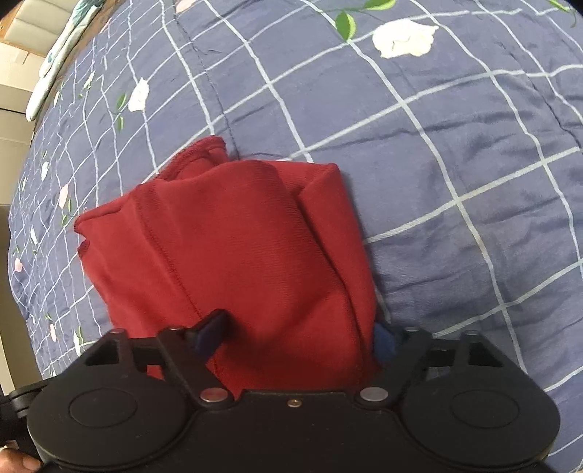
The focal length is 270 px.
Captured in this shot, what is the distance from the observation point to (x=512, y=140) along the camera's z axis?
11.5cm

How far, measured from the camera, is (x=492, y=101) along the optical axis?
11.8 cm

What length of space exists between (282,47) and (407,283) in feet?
0.65

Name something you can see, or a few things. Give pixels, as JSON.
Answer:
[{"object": "light folded cloth", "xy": [55, 62]}]

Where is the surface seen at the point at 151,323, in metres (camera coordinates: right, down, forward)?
(-0.097, 0.049, 0.160)

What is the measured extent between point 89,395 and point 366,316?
0.391ft

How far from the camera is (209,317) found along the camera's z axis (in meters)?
0.12

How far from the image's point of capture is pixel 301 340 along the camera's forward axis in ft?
0.42

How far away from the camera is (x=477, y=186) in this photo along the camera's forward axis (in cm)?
12.7

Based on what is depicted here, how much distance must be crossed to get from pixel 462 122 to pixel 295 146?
0.11 m

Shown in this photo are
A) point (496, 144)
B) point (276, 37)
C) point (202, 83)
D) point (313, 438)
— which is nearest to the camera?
point (313, 438)

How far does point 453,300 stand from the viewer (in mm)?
133

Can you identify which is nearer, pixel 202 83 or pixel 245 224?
pixel 245 224

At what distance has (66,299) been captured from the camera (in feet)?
1.14

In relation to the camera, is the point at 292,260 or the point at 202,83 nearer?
the point at 292,260

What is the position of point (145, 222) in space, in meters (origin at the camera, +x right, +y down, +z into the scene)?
(-0.090, -0.016, 0.145)

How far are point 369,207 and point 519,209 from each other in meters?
0.09

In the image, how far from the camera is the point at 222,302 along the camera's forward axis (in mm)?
135
